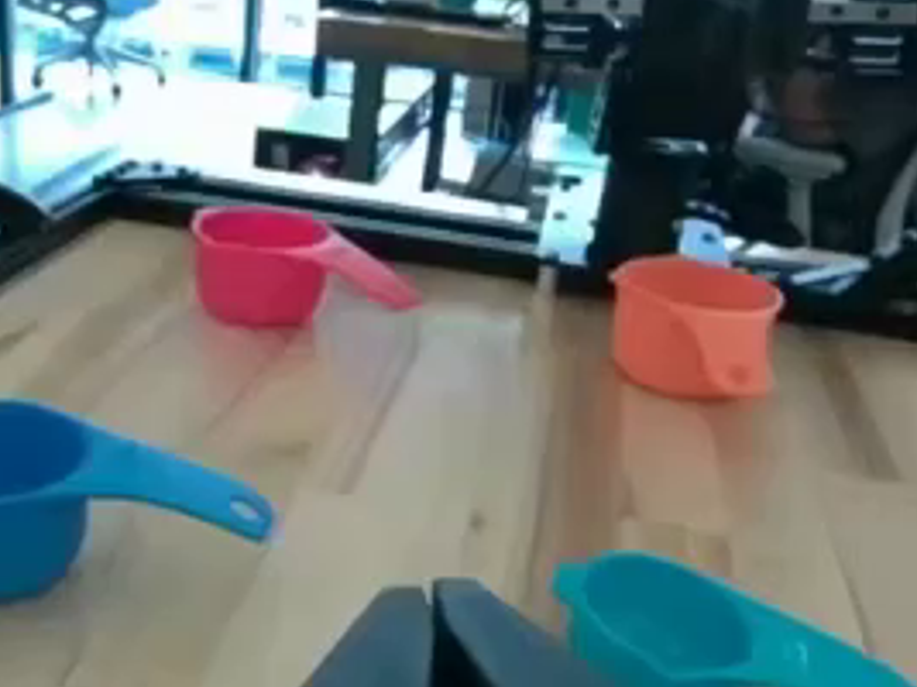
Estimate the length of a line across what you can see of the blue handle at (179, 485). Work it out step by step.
Real size ≈ 6.6 cm
Opposite edges: (86, 463), (273, 509)
Apparent size = √((273 − 86)² + (509 − 463)²) = 193 px
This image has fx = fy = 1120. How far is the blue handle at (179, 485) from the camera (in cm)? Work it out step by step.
Depth = focal length × real size / apparent size = 1120 × 6.6 / 193 = 38.3 cm
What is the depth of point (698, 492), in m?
0.497
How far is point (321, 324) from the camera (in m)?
0.644
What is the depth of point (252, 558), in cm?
42.0
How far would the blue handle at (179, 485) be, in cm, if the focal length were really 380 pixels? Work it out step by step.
Depth = focal length × real size / apparent size = 380 × 6.6 / 193 = 13.0 cm
